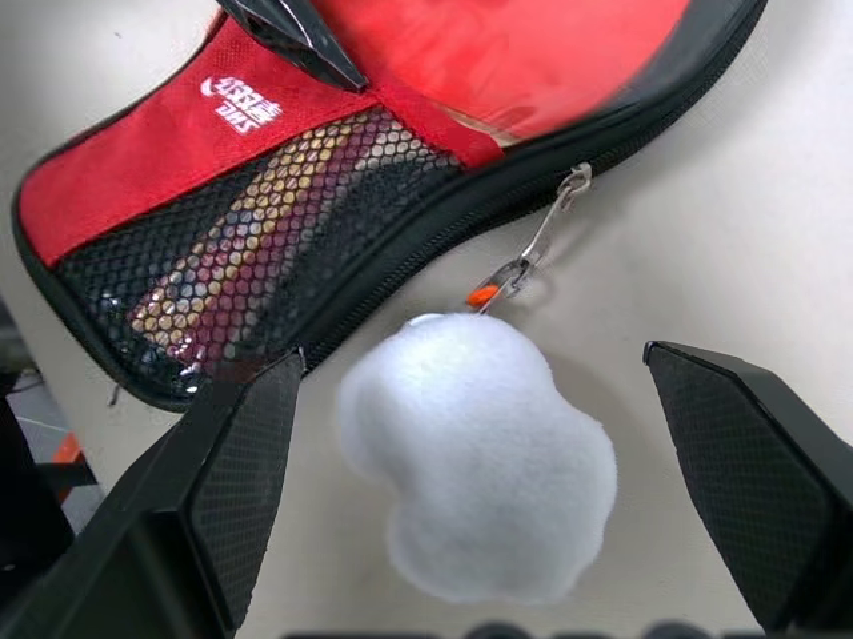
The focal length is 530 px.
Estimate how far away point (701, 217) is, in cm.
14.7
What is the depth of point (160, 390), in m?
0.141
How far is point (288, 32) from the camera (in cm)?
14.5
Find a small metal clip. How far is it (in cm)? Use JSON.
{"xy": [508, 280], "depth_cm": 14.7}
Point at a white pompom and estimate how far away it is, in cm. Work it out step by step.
Position in the image: (499, 471)
Endpoints: (376, 348), (572, 586)
Span in pixels = sqrt((572 - 376)**2 + (586 - 348)**2) = 308 px
Real span ~ 5.9 cm
Distance from the camera = focal length * real span / span in pixels = 530 * 5.9 / 308 = 10.2 cm
